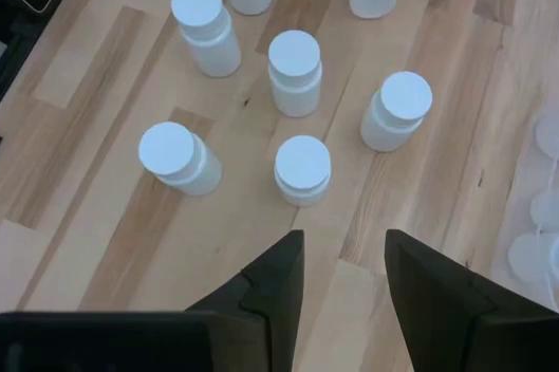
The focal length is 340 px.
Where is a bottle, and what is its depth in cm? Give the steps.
Position in the image: (200, 12)
Opposite edges: (185, 40), (232, 22)
Size in the image = √((232 − 185)² + (40 − 22)²) = 50 px
True size ≈ 3.7 cm
Distance from the camera = focal length × true size / size in the image = 340 × 3.7 / 50 = 25.2 cm
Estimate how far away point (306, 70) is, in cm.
23.4
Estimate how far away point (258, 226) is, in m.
0.28
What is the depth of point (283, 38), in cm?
23.8
